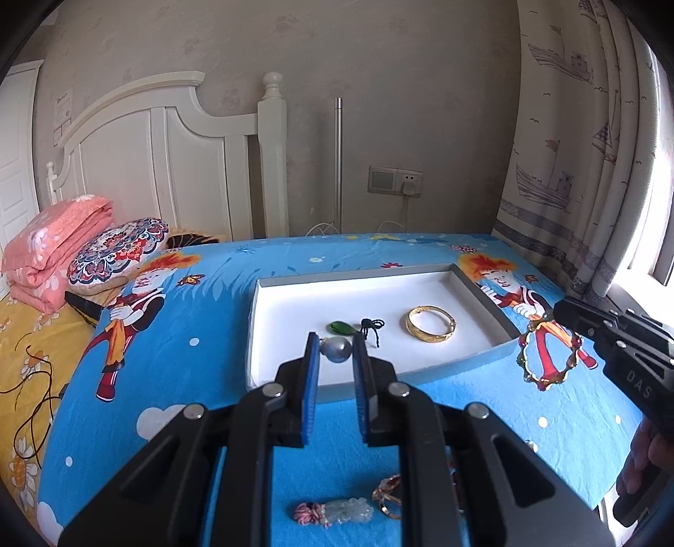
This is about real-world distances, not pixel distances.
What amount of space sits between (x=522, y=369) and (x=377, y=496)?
22.5cm

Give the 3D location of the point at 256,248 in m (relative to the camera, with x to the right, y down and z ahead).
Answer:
(-0.145, -0.053, 0.460)

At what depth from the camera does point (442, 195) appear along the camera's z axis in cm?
80.3

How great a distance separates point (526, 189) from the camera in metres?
0.491

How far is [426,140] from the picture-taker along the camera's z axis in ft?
2.345

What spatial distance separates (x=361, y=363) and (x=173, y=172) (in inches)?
38.54

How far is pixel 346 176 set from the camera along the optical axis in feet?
2.614

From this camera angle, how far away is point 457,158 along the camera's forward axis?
731 millimetres

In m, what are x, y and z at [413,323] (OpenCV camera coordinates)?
(0.096, 0.057, 0.305)

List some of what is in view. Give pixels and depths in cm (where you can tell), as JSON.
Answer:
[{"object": "white tray", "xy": [489, 307], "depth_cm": 30.0}, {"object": "green pendant", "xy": [339, 327], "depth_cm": 28.9}, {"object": "gold bangle", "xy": [431, 323]}, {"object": "grey pearl pendant", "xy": [336, 349], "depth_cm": 11.7}, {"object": "pink cord", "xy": [337, 511]}]

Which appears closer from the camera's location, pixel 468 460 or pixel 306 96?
pixel 468 460

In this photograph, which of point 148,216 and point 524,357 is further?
point 148,216

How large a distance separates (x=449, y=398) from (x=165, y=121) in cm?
107.3

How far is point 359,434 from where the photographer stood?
0.190 metres

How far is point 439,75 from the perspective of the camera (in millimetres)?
592

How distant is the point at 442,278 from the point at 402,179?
0.520 m

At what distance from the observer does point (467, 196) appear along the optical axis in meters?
0.794

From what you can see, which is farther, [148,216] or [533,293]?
[148,216]
